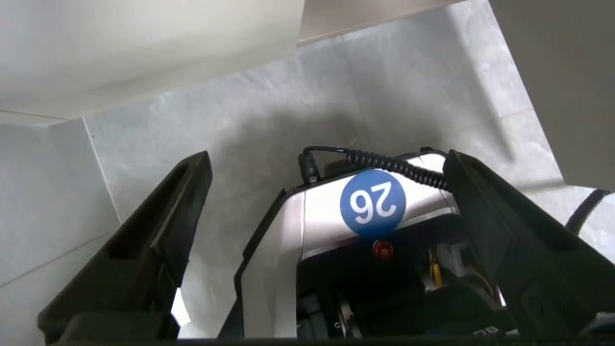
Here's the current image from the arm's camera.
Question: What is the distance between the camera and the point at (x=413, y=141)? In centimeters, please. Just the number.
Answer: 68.4

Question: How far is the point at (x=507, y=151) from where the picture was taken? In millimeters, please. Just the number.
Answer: 709

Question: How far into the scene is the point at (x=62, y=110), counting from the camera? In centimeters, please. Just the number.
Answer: 44.3

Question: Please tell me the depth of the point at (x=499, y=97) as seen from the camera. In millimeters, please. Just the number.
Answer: 688

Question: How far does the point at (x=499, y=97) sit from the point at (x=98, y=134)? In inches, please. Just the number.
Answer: 33.2

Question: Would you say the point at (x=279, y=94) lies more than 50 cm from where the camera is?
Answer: Yes.

